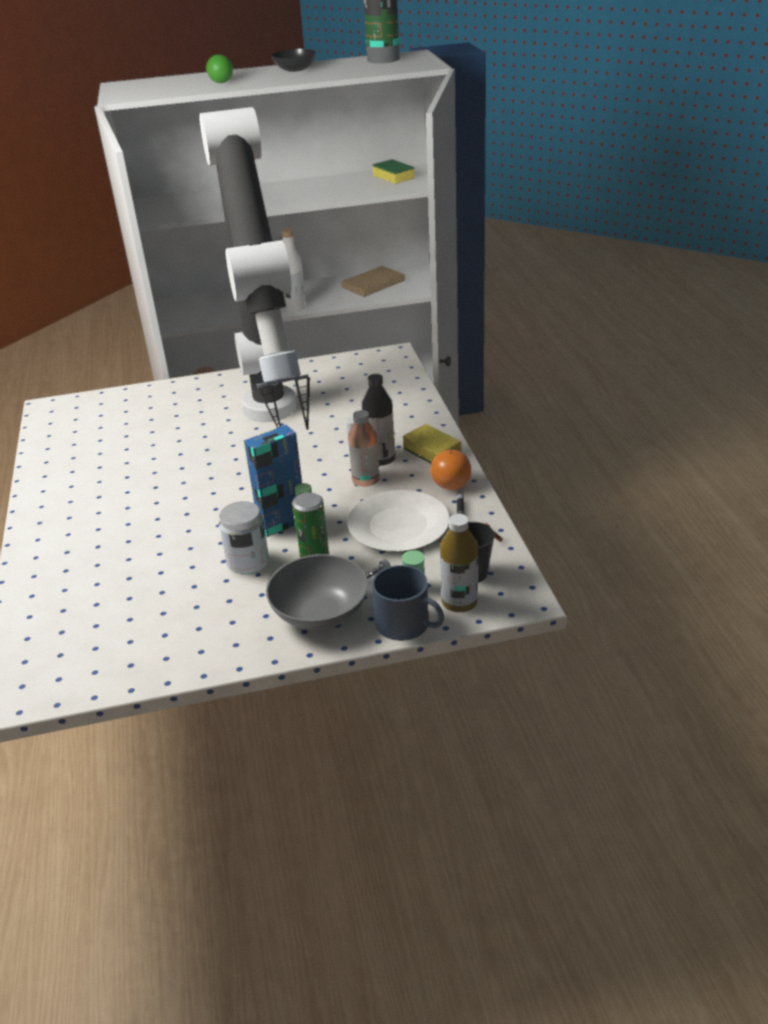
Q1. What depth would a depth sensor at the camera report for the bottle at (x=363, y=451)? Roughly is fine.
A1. ~1.9 m

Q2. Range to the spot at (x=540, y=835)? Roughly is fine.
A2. ~2.1 m

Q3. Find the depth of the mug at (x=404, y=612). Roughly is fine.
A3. ~1.5 m

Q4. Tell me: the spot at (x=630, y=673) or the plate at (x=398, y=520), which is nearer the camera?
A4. the plate at (x=398, y=520)

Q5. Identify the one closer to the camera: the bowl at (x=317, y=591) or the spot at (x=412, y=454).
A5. the bowl at (x=317, y=591)

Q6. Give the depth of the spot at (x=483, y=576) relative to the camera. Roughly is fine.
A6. ~1.7 m

